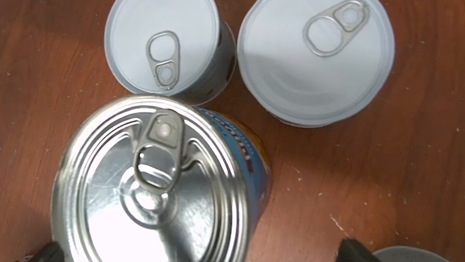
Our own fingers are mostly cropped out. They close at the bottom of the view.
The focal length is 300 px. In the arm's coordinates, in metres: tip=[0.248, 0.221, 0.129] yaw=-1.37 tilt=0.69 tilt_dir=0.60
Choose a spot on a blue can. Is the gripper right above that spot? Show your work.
Blue can: at (156, 219)
Where the gripper would land: (209, 242)
Gap right in the image ≈ -0.022 m
Gap up in the image ≈ 0.007 m
Image right, in the arm's axes = (cos(yaw), sin(yaw)) = (cos(-1.37), sin(-1.37)) = (0.199, -0.980)
Image up, in the arm's axes = (-sin(yaw), cos(yaw)) = (0.980, 0.199)
Move = gap right * image right + gap up * image up = -0.022 * (0.199, -0.980) + 0.007 * (0.980, 0.199) = (0.002, 0.023) m
New position = tip + move = (0.248, 0.221) + (0.002, 0.023) = (0.250, 0.244) m
Distance to move = sqrt(0.002^2 + 0.023^2) = 0.023 m
Lined up (within 0.02 m)? 0.023 >= 0.02, so no
